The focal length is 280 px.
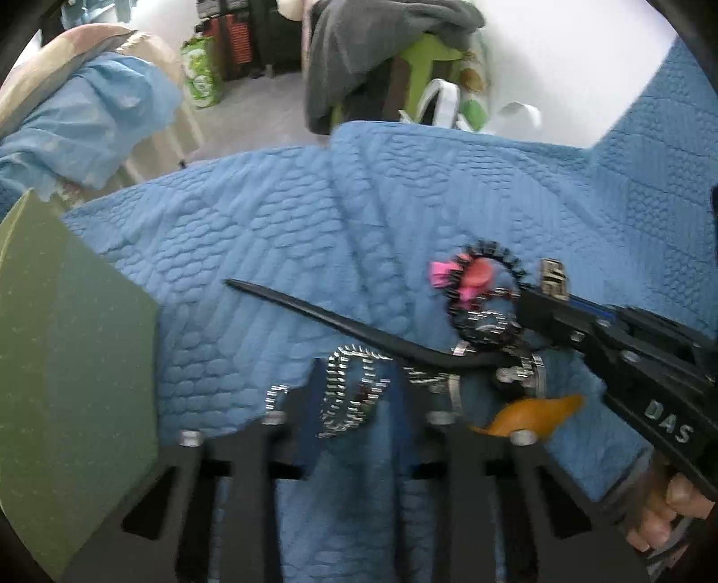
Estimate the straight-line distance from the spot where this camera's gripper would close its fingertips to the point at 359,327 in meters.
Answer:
0.020

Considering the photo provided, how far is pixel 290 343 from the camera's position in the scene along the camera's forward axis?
0.436 feet

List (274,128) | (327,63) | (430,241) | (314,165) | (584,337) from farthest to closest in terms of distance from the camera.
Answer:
(274,128) > (327,63) > (314,165) > (430,241) > (584,337)

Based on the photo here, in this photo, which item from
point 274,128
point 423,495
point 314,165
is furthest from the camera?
point 274,128

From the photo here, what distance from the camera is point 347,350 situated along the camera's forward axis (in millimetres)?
131

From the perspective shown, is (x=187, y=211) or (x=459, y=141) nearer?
(x=187, y=211)

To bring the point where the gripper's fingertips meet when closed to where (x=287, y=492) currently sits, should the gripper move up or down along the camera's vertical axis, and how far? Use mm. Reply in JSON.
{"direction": "down", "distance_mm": 58}

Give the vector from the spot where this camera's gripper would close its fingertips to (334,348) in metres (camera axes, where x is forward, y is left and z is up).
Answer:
(0.001, 0.010, 0.009)

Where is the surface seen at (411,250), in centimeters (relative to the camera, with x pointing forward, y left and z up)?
(15.8, -3.3, 2.7)

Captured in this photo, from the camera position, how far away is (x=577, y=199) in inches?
8.37

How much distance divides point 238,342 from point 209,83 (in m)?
1.308

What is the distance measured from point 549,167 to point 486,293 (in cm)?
22.6

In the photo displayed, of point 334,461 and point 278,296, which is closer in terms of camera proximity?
point 334,461

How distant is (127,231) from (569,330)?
289mm

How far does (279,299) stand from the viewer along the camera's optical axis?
13.9cm

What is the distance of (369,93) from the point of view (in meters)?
0.619

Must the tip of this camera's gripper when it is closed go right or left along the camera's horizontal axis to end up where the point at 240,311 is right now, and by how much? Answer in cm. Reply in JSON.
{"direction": "left", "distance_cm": 6.1}

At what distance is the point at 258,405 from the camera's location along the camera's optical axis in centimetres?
12.0

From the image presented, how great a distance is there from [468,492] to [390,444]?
70 millimetres

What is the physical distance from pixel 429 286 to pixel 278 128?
963 mm

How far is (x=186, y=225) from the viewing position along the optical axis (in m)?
0.161

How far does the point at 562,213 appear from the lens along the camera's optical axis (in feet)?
0.655

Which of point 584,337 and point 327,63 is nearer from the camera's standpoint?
point 584,337

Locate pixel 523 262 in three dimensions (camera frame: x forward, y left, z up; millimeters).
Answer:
(167, -118, 23)

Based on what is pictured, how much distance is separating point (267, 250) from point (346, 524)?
15.3cm

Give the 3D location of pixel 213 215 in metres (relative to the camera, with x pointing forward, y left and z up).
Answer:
(0.164, 0.096, 0.055)

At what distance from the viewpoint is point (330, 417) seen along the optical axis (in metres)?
0.118
